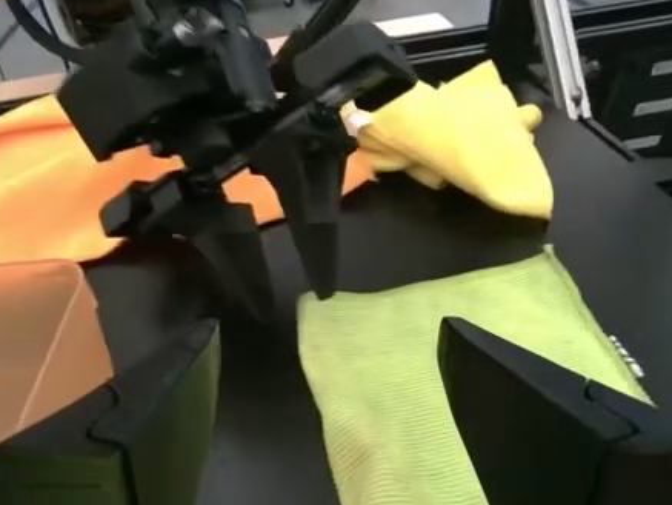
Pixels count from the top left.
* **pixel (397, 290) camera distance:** 282 mm
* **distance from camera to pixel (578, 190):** 345 mm
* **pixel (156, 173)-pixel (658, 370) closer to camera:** pixel (658, 370)
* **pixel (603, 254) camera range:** 302 mm
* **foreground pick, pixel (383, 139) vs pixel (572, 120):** pixel (383, 139)
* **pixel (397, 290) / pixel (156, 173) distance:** 188 mm
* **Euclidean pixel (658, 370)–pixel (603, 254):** 78 mm
